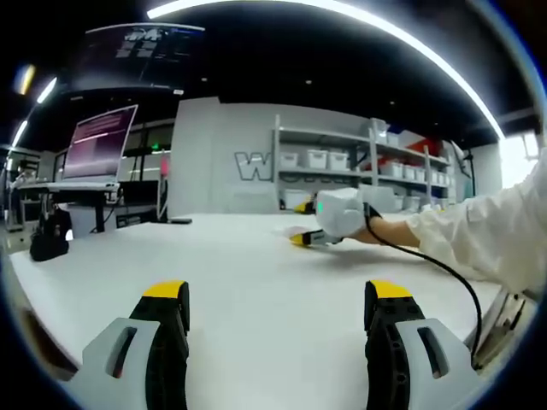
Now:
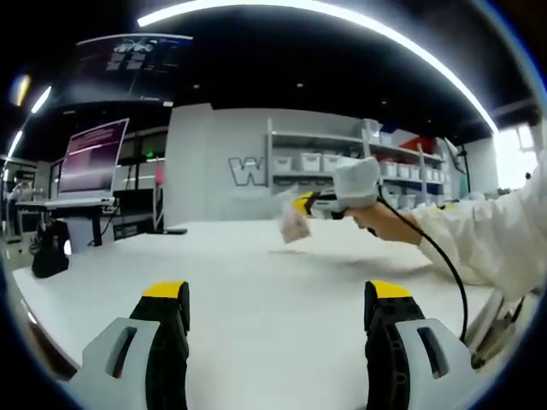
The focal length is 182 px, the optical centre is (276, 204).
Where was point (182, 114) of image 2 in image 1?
[189, 107]
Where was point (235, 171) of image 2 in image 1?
[241, 165]
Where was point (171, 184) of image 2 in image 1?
[176, 177]
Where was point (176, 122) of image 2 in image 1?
[183, 115]
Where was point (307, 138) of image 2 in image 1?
[314, 135]
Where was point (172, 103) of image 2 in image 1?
[182, 92]
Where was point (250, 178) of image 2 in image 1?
[256, 173]
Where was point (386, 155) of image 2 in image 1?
[393, 156]
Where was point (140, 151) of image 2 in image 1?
[146, 143]
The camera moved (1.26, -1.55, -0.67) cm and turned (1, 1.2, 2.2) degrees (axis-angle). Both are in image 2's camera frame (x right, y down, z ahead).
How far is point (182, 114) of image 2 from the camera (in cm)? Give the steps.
In image 1: (189, 107)
Lens distortion: too large to triangulate
Depth ≈ 258.0 cm
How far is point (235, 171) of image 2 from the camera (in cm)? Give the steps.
In image 1: (241, 165)
Lens distortion: small
With the camera's turn undone = (241, 165) rotated by (-1, -1.2, -2.2) degrees = (236, 170)
Disparity in x = 236 - 235 = 1 px, too small to triangulate
Depth ≈ 290.3 cm
